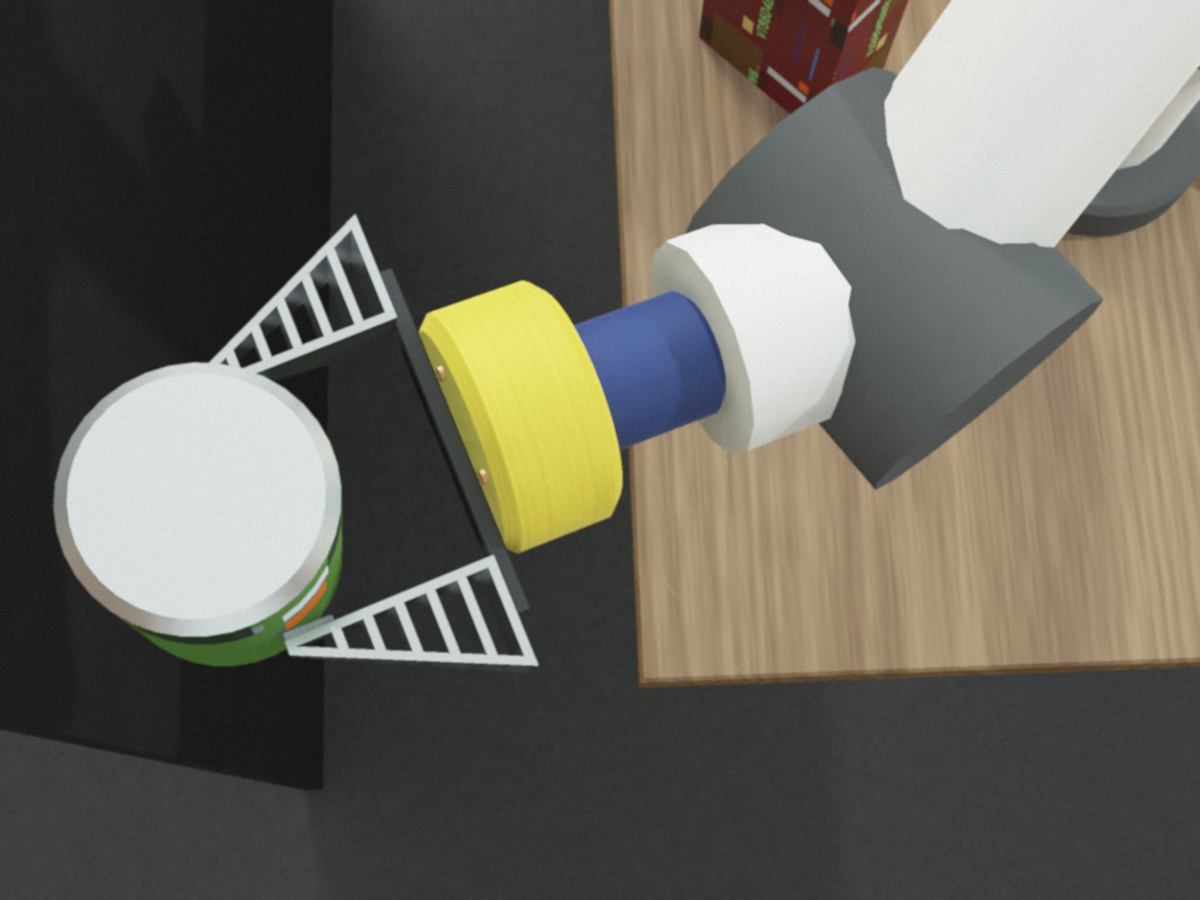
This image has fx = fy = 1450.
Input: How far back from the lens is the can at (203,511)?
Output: Around 38.1 centimetres
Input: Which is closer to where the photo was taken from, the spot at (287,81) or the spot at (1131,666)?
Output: The spot at (1131,666)
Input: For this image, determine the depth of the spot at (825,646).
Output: Around 76.7 centimetres
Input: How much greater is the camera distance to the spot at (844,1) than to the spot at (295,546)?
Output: Around 33.5 centimetres
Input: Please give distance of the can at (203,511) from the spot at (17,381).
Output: Around 44.0 centimetres
